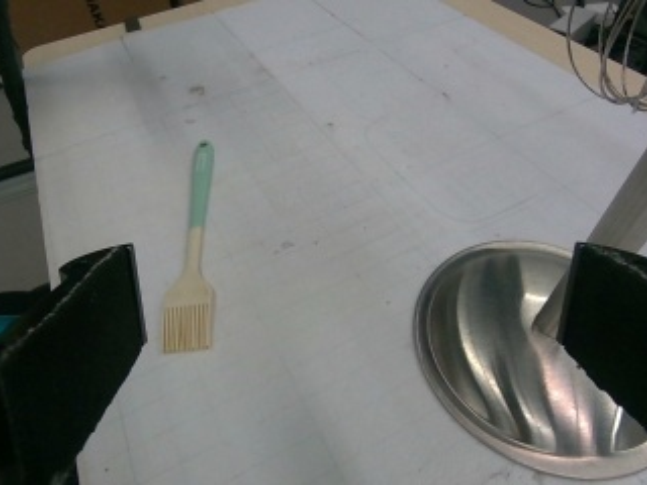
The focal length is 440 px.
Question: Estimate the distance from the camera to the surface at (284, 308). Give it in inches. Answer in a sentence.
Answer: It's roughly 11.2 inches from the lens.

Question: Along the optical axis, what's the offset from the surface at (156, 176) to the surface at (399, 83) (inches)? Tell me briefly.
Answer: 3.0 inches farther.

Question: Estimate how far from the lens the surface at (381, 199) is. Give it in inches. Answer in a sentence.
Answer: The camera is 13.5 inches from the surface at (381, 199).

